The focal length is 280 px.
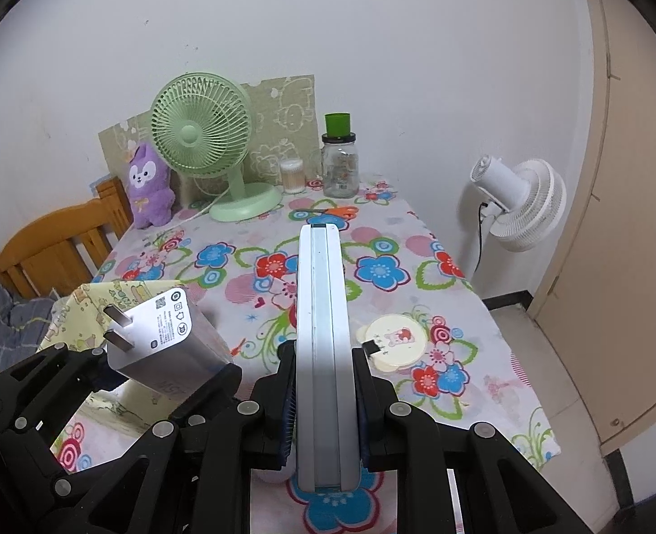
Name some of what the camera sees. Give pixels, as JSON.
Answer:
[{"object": "door", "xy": [632, 202]}]

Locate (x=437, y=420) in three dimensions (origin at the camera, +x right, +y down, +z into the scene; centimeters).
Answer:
(10.7, 14.6, 22.4)

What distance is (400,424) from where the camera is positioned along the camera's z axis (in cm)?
6.8

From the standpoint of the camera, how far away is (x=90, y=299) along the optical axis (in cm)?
28.3

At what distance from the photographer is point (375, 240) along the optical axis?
0.469 m

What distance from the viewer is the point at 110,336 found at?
84 mm

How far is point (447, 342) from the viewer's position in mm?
297

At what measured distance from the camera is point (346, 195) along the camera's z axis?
606 mm

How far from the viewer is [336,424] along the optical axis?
0.256ft

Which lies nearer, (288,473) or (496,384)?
(288,473)

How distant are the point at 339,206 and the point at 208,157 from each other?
0.283 m

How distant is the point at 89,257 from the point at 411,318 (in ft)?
3.281

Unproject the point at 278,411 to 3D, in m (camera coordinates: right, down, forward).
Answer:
(-0.015, 0.043, 0.074)

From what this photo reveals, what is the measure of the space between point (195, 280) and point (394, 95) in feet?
2.067

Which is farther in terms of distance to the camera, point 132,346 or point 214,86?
point 214,86

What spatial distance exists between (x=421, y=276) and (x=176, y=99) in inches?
20.08

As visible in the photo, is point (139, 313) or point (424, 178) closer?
point (139, 313)

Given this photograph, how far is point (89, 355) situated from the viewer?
0.314 feet
